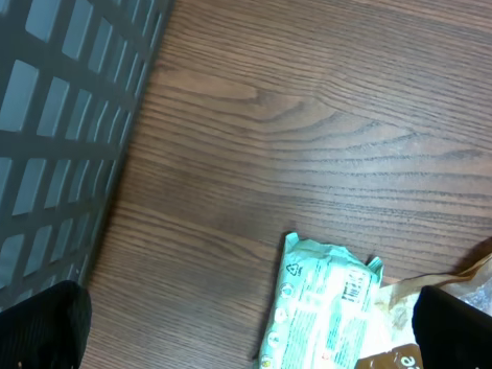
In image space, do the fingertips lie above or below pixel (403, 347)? In the image, the fingertips are above pixel (403, 347).
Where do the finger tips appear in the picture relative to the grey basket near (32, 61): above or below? The finger tips appear below the grey basket near (32, 61) in the picture.
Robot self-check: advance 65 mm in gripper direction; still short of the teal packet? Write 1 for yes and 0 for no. 1
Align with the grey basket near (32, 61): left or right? Pretty sure it's left.
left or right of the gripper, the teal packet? Right for the teal packet.
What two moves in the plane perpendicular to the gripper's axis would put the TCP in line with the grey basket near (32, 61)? Shift 82 mm left and 57 mm up.
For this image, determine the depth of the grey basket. 130 mm, roughly.
